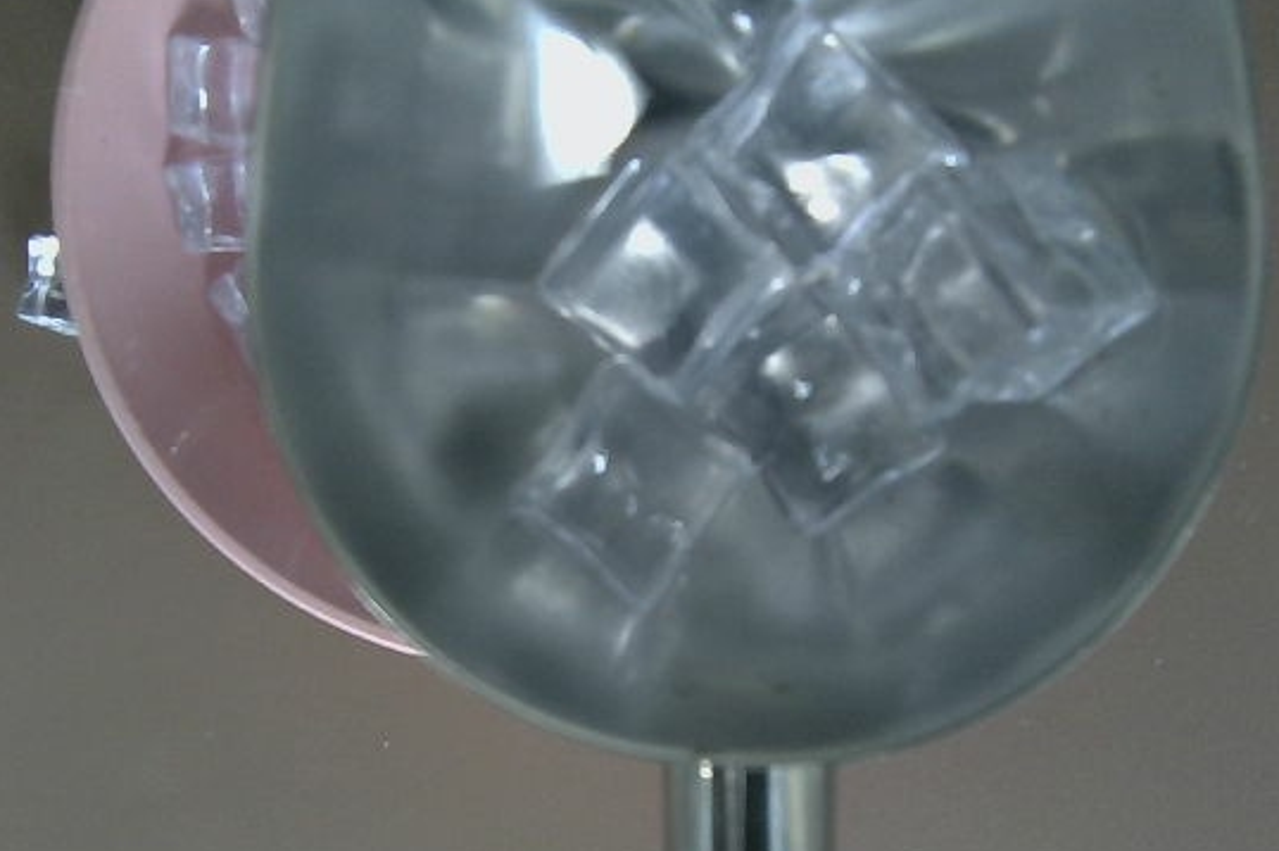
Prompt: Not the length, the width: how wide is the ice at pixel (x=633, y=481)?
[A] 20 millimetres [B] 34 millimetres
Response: [A]

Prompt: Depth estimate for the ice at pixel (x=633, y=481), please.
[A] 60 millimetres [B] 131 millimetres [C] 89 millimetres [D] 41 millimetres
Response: [B]

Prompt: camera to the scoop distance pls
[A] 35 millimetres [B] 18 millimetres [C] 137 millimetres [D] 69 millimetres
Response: [C]

